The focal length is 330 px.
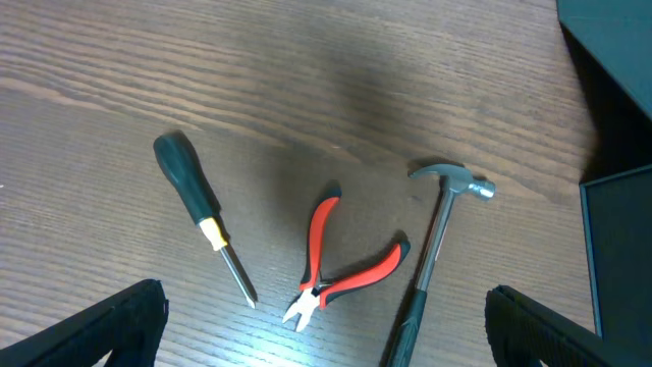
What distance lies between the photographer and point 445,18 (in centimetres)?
31.1

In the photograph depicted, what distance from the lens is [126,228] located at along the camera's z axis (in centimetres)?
25.8

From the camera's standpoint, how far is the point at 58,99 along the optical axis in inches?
10.98

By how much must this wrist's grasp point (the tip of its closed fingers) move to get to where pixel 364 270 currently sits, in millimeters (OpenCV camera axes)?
(28, 32, 156)

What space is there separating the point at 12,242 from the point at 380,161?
0.967 ft

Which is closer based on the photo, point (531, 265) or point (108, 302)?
point (108, 302)

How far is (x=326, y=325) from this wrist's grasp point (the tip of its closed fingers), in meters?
0.170

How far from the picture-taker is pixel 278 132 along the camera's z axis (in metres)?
0.280

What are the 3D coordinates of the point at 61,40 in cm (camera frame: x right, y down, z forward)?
(-23.6, -12.7, 29.1)

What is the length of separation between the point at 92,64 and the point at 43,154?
8.7cm

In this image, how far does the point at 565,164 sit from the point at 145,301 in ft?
1.069

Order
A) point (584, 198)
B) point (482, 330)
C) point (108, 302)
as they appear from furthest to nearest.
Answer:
point (584, 198) → point (482, 330) → point (108, 302)

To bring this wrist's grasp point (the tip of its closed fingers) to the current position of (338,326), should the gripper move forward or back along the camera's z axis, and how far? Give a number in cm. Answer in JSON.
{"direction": "forward", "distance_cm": 15.3}

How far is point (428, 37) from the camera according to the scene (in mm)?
306

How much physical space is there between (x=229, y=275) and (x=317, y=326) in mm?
77

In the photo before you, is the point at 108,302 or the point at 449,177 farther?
the point at 449,177

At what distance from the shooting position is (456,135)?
0.286m

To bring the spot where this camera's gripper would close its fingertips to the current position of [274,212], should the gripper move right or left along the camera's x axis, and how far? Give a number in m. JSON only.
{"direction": "left", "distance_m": 0.042}

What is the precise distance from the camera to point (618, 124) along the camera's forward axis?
0.965 ft

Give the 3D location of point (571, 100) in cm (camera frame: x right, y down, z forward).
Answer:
(22.1, -7.6, 29.8)

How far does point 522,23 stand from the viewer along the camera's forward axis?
31.3 cm

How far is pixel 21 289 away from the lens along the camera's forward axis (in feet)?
0.805

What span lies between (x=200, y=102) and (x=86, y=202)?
0.396 ft

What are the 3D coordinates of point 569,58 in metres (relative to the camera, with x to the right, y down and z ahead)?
(0.227, -0.117, 0.307)

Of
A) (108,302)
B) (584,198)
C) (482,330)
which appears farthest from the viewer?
(584,198)

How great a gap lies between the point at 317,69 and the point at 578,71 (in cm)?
24.2
